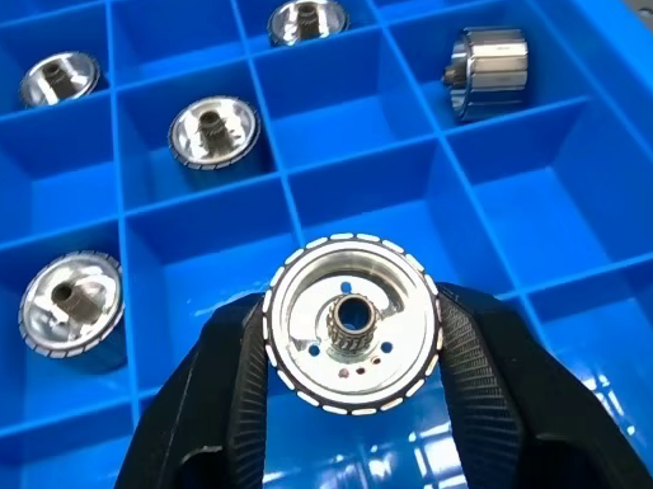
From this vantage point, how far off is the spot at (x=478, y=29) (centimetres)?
Around 19.0 centimetres
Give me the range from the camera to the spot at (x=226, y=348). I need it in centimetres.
Around 8.3 centimetres
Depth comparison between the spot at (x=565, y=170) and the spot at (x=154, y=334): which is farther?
The spot at (x=565, y=170)
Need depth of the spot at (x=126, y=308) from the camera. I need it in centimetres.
Around 13.8 centimetres
